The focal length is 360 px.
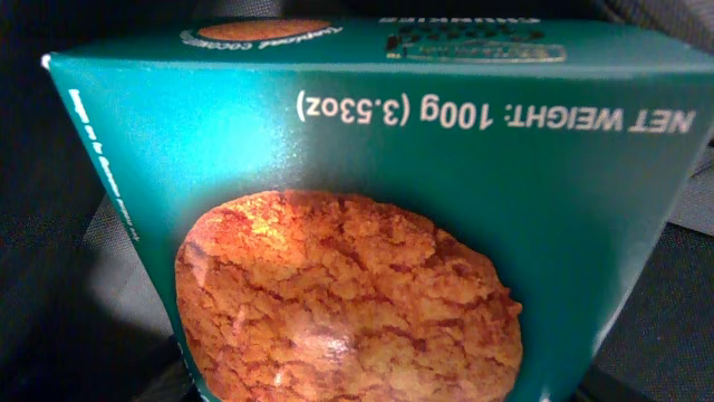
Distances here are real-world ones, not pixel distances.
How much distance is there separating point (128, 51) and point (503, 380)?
7.7cm

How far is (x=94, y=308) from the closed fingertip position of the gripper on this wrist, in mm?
100

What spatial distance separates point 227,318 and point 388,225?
1.27 inches

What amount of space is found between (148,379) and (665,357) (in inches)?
6.32

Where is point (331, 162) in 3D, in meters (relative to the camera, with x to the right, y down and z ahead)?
(-0.004, -0.005, 0.050)

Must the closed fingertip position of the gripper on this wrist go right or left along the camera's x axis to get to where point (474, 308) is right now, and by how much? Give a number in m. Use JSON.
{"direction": "right", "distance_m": 0.019}

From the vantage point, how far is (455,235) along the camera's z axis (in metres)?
0.053

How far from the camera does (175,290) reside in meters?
0.065

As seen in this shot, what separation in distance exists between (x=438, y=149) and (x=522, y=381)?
4.6 cm

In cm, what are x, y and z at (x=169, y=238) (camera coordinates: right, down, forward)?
(-3.2, 0.6, 6.0)

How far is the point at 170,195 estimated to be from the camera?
0.185ft

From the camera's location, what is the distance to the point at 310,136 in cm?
4.9

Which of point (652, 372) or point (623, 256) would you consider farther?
point (652, 372)

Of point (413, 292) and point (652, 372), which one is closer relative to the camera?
point (413, 292)

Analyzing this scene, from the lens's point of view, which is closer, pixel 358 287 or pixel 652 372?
pixel 358 287

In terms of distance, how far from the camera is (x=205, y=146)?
0.169 feet

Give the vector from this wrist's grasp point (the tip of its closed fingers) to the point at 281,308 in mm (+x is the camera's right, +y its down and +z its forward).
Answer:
(-12, -16, -37)

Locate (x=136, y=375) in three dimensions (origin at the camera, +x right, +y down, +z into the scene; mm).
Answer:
(-38, 30, 62)

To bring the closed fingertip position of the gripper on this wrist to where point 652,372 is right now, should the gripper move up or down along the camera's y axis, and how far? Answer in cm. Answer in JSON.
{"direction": "down", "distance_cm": 2.8}

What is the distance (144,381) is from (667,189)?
0.086 meters

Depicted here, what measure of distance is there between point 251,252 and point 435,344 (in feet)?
0.107

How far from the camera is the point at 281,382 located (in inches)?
2.49

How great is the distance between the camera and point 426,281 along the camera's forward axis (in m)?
0.054

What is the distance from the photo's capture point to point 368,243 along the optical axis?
5.4 centimetres

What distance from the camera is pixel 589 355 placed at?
0.198 ft
